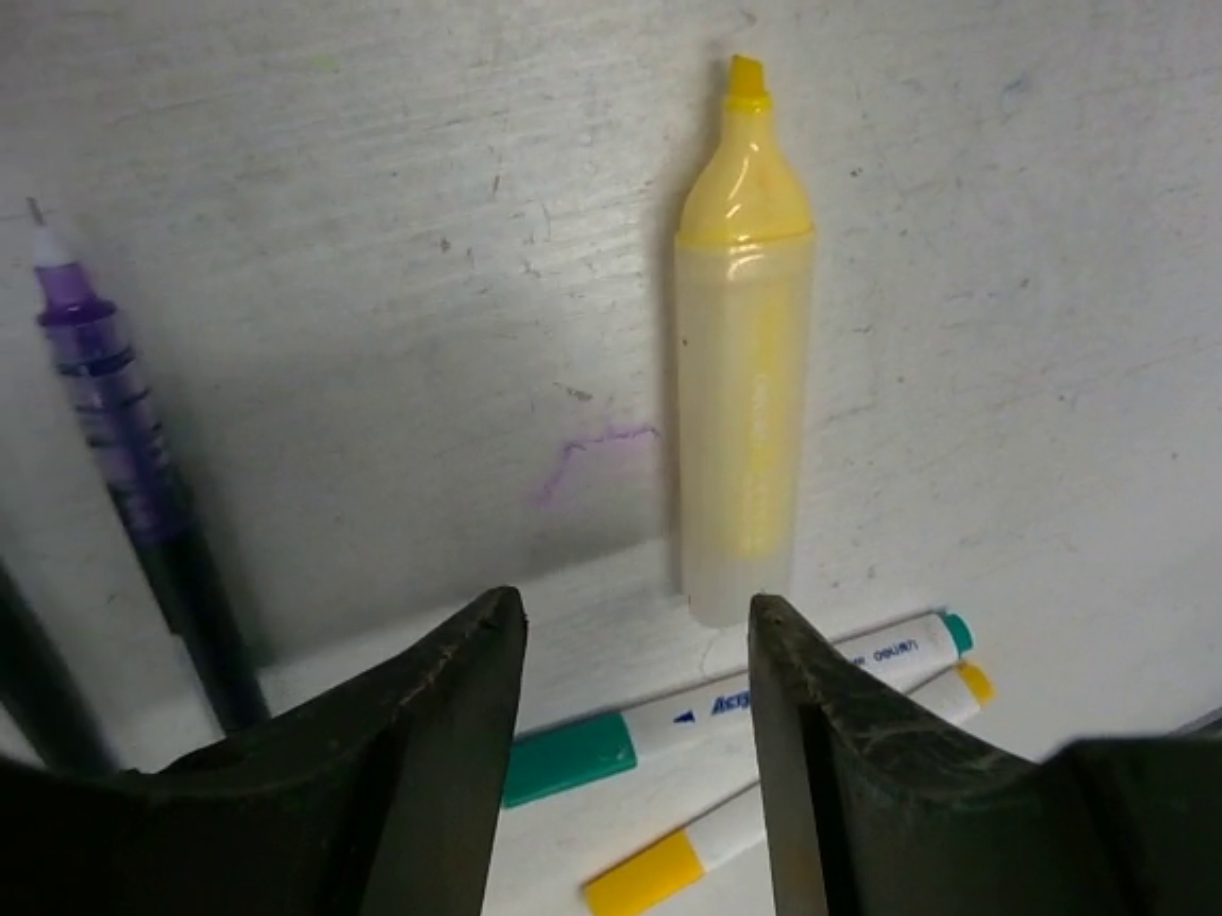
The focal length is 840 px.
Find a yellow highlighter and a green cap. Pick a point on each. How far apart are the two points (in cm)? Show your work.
Yellow highlighter: pixel (744, 406), depth ≈ 14.3 cm
Green cap: pixel (564, 757), depth ≈ 18.0 cm
Offset in the image plane ≈ 7.9 cm
Depth offset = 18.0 − 14.3 = 3.7 cm
Distance = √(offset in the image plane² + depth offset²) = √(7.9² + 3.7²) = 8.7 cm
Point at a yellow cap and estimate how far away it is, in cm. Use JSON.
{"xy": [649, 876], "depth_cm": 21.5}
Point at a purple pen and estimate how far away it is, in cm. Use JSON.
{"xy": [107, 406], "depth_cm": 11.1}
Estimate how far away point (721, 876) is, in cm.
24.2
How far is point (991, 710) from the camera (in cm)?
25.2
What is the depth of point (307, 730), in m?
0.085
